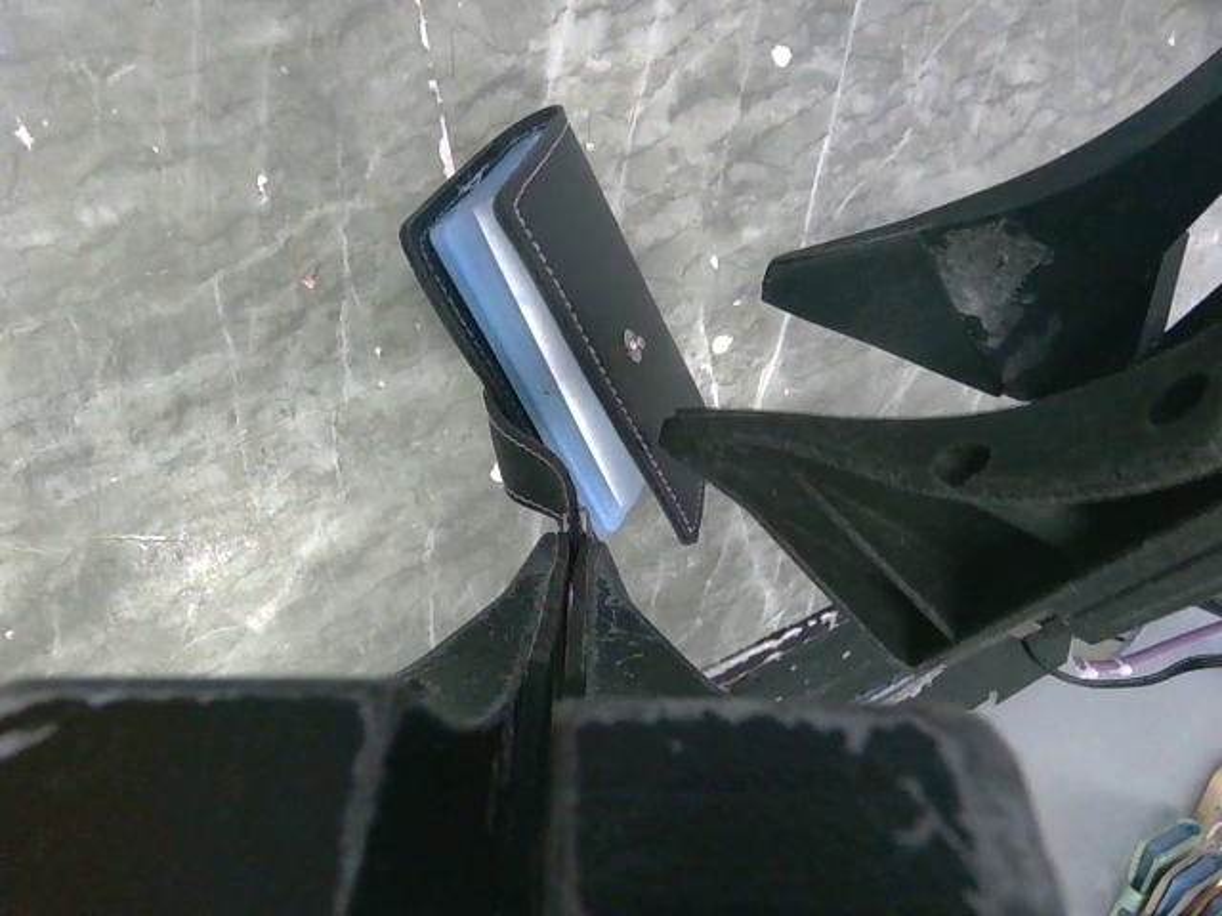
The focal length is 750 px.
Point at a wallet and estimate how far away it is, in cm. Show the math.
Pixel: (587, 386)
Edges: (479, 153), (629, 504)
Size in pixels = √((629 − 479)² + (504 − 153)²) = 382 px
Actual size ≈ 9.5 cm
Distance from the camera = focal length × actual size ÷ size in pixels = 750 × 9.5 ÷ 382 = 18.7 cm
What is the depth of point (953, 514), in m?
0.142
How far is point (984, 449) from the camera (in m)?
0.119
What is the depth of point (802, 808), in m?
0.031
